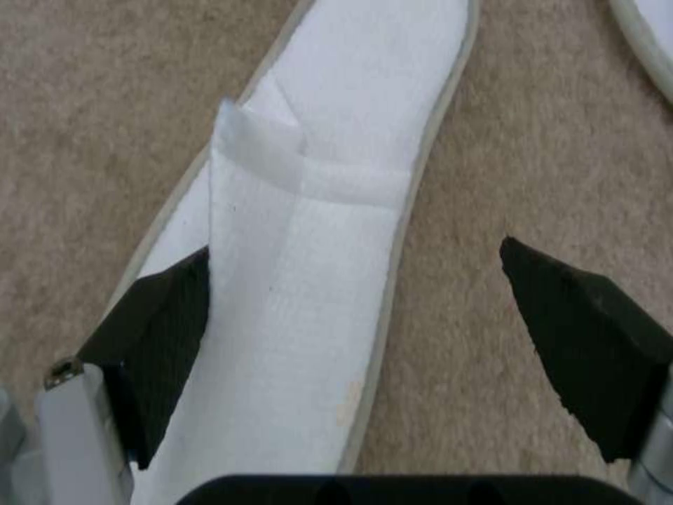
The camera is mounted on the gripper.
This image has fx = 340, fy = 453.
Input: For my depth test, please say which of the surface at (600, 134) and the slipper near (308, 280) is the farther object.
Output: The surface at (600, 134)
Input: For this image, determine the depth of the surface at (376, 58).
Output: 17.9 cm
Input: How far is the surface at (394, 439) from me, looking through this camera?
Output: 15.8 cm
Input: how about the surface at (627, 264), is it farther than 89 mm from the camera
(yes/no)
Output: Yes
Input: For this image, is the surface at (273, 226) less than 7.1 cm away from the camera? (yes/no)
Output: No
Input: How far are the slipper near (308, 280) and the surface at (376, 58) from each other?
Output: 9.7 cm
